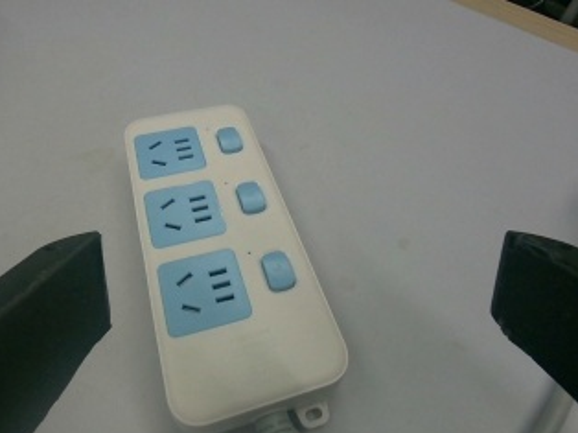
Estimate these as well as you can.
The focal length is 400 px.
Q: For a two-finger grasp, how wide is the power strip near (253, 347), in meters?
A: 0.068 m, roughly.
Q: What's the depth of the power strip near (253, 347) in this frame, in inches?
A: The camera is 6.0 in from the power strip near (253, 347).
